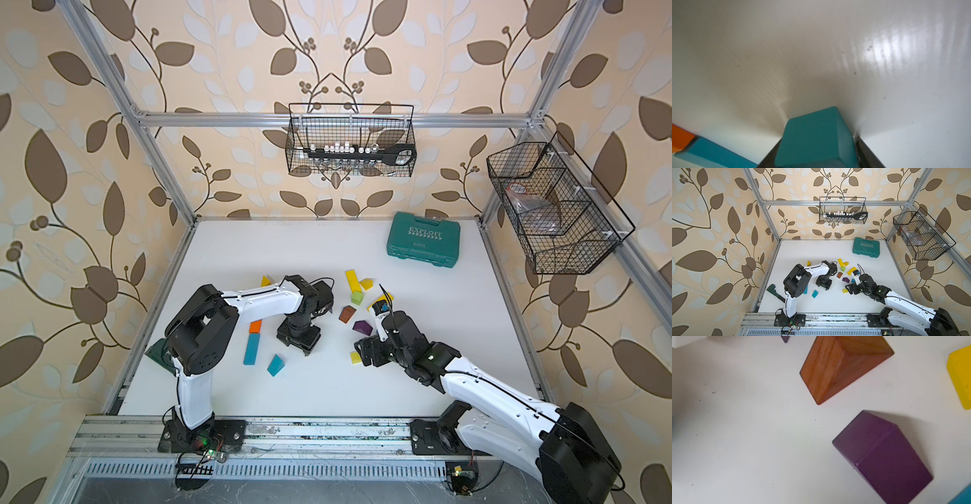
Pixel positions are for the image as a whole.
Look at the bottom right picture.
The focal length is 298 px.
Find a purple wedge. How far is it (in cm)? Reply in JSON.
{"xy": [882, 460], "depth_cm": 15.7}
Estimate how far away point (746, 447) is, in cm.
21.1
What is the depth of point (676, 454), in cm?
22.7
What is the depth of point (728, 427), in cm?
21.9
